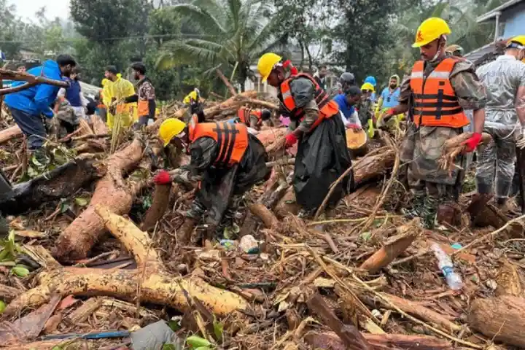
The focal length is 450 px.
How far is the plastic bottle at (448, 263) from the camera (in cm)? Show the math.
Edge pixels: (434, 242), (459, 290)
Physical size ~ 36.6 cm
Apparent size = sqrt((459 - 434)**2 + (290 - 242)**2) = 54 px
Distance from the camera = focal length * physical size / apparent size = 450 * 36.6 / 54 = 305.0 cm
